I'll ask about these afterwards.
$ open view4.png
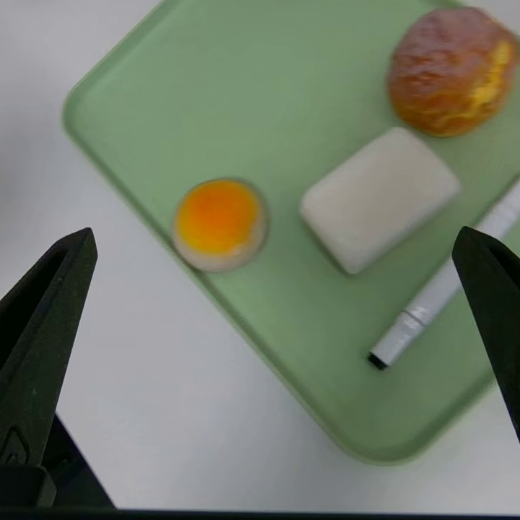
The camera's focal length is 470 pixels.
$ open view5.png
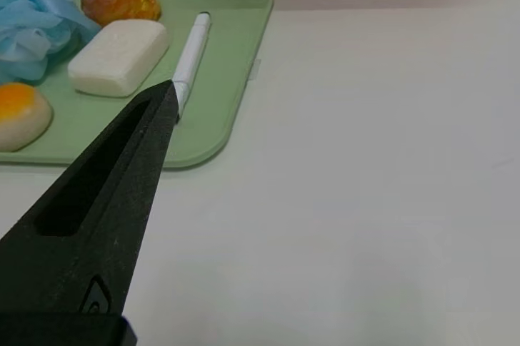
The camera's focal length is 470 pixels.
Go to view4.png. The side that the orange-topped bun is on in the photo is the right.
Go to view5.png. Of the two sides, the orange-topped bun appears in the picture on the left.
